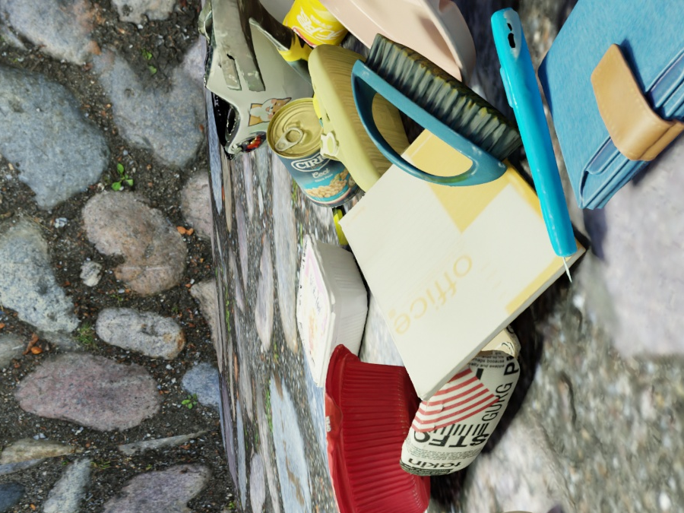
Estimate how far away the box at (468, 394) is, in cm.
54.0
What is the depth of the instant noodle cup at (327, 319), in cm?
89.9
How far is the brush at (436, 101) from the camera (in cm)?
49.2
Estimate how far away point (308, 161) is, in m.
0.738
